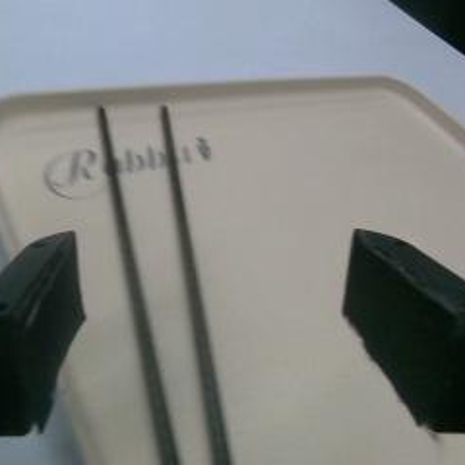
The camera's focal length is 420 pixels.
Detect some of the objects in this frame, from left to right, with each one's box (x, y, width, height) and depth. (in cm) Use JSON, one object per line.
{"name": "dark thin stick", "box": [99, 107, 79, 358], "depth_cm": 15.5}
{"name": "dark thin stick", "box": [161, 107, 71, 358], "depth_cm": 16.0}

